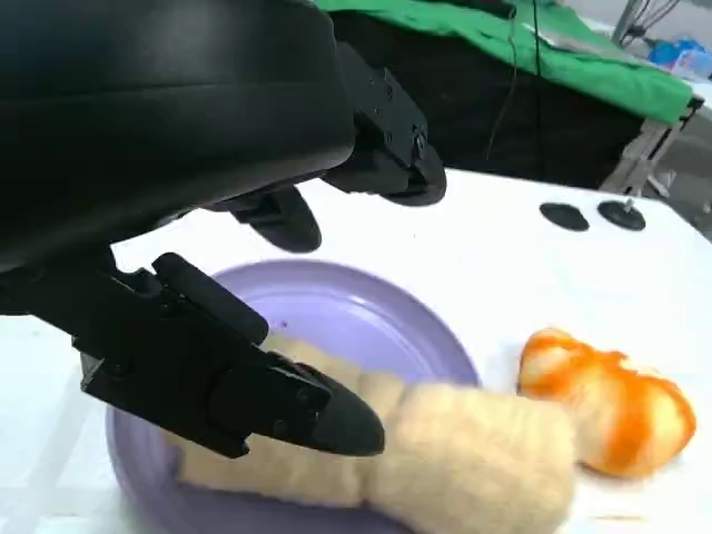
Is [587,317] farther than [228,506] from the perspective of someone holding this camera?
Yes

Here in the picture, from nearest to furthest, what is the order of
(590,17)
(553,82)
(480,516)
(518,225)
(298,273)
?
(480,516) < (298,273) < (518,225) < (553,82) < (590,17)

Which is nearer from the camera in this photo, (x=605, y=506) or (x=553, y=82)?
(x=605, y=506)

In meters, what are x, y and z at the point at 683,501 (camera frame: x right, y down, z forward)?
(0.180, 0.131, 0.243)

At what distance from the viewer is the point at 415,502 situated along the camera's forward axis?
6.72 inches

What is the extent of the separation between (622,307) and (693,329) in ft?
0.197

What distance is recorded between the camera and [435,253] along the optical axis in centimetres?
38.9

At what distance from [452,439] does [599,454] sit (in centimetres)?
12.1

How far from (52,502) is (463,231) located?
0.360m

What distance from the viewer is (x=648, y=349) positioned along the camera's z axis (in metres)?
0.336

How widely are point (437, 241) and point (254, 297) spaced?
0.186 meters

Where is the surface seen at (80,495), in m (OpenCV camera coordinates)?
(-0.126, 0.102, 0.194)

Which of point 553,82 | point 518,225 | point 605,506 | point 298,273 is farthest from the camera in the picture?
point 553,82

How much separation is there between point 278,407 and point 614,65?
0.854 metres

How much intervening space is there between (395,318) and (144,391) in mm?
226

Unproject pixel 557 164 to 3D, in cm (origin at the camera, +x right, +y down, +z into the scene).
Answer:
(36.6, -19.7, 81.6)

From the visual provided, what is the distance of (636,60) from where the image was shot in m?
0.813

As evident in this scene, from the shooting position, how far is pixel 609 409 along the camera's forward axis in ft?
0.782

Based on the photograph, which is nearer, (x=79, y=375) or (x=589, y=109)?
(x=79, y=375)

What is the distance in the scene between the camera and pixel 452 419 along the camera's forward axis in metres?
0.174

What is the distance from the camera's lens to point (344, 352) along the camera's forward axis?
0.278 metres

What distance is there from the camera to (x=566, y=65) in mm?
719

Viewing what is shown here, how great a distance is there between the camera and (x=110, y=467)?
205mm
